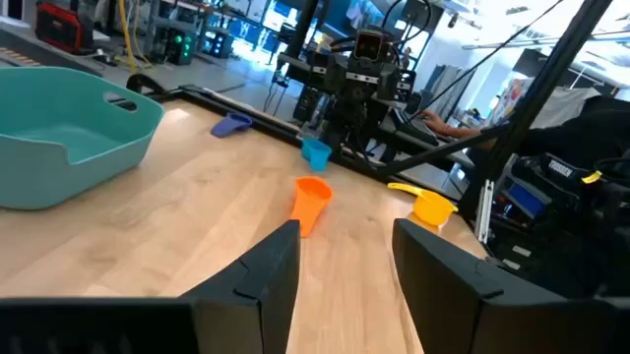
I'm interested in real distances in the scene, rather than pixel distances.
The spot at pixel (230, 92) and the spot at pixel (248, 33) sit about thirty-seven inches from each other.
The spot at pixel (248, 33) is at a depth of one hundred sixty-nine inches.
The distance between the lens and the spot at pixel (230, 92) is one hundred fifty-seven inches.
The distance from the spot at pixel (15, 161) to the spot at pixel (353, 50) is nineteen inches.
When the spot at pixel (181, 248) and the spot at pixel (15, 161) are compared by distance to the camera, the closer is the spot at pixel (15, 161).
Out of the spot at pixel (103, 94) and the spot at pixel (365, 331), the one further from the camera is the spot at pixel (103, 94).
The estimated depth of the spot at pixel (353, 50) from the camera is twenty-three inches.
